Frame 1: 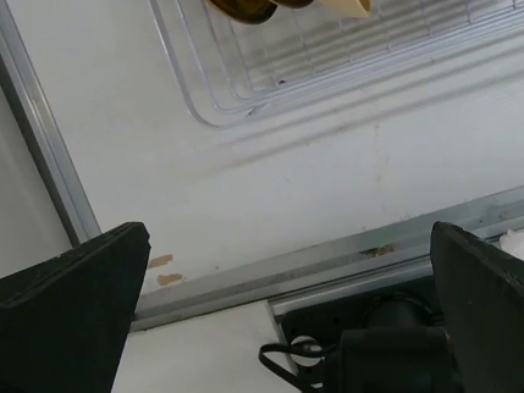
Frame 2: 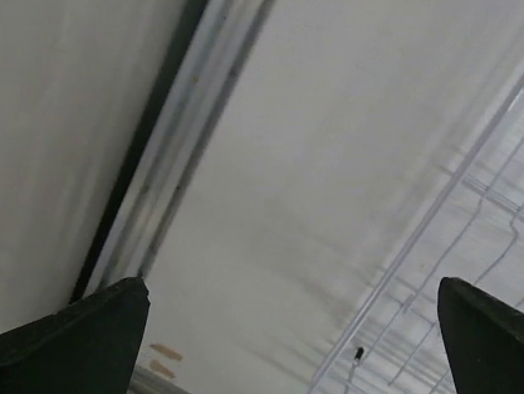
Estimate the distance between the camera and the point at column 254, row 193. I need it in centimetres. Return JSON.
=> {"estimate_cm": 40.8}
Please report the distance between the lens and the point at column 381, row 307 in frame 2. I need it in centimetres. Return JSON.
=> {"estimate_cm": 39.6}
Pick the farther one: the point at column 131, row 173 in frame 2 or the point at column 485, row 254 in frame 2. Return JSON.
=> {"estimate": "point at column 131, row 173 in frame 2"}
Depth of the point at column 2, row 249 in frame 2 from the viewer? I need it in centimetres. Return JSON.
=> {"estimate_cm": 37.2}
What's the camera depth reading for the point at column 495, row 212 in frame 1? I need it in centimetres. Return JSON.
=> {"estimate_cm": 36.4}
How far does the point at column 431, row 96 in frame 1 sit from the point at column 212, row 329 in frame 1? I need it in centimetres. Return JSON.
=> {"estimate_cm": 28.1}
